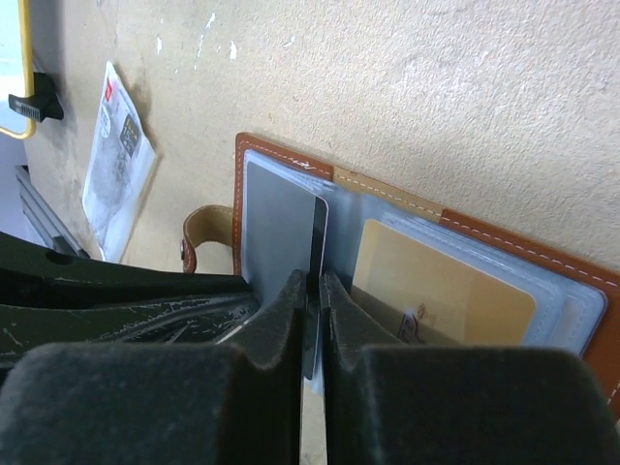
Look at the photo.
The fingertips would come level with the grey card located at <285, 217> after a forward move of 0.023 meters.
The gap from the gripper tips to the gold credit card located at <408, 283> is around 0.041 meters.
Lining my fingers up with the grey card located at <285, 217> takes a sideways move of 0.012 meters left.
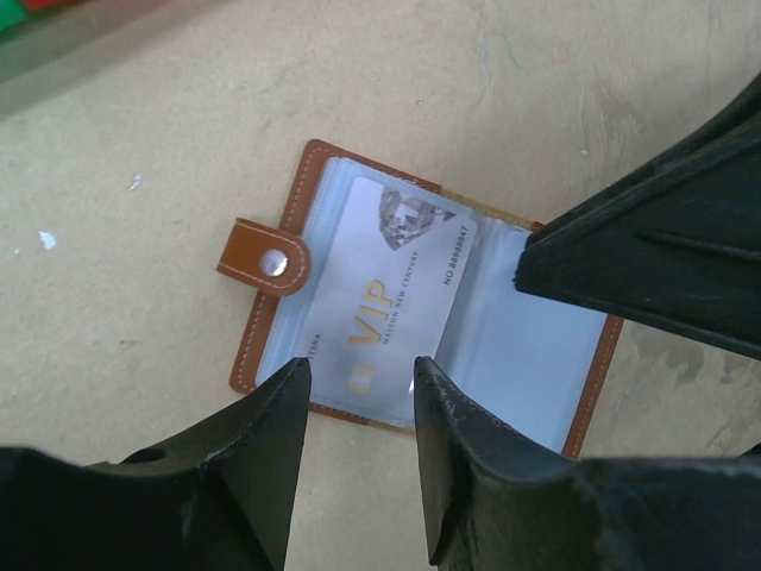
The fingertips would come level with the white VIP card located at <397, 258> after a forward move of 0.052 meters.
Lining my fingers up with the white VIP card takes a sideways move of 0.013 meters right.
